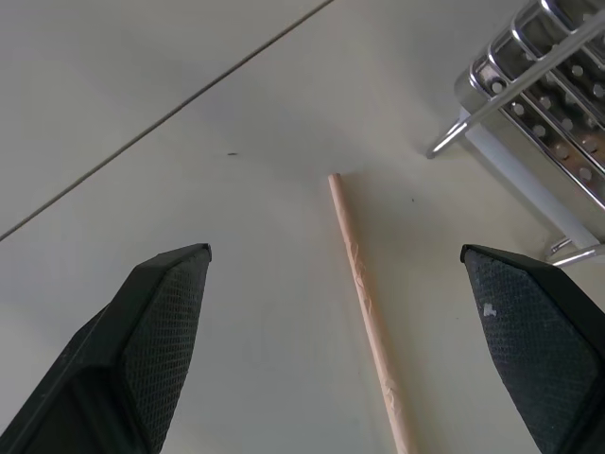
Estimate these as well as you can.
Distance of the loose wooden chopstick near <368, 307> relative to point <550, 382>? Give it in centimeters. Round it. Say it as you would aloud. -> seven centimetres
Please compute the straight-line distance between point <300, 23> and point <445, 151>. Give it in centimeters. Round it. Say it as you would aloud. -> eight centimetres
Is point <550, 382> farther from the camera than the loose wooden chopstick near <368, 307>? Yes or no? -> no
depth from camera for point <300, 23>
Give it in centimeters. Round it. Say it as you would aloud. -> fifteen centimetres
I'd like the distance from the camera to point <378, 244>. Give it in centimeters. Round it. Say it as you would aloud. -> thirteen centimetres
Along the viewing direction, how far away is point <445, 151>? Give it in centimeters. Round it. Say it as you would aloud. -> fifteen centimetres
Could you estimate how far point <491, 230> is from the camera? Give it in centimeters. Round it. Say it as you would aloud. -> fourteen centimetres
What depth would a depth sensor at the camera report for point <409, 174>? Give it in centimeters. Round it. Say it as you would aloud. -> fourteen centimetres
